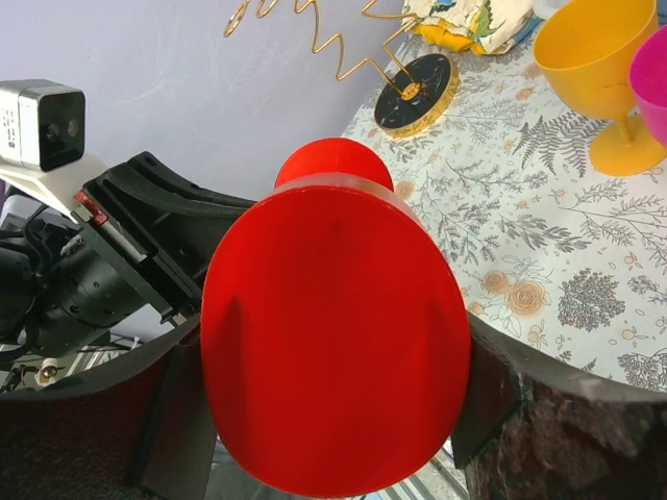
- the spot at [493, 216] distance to camera: 503 mm
- viewer distance to the spot at [47, 149]: 221 mm
- the spot at [53, 166] or the spot at [301, 436] farther away: The spot at [53, 166]
- closest to lens, the spot at [611, 105] or the spot at [465, 54]: The spot at [611, 105]
- camera depth of the spot at [312, 407]: 97 mm
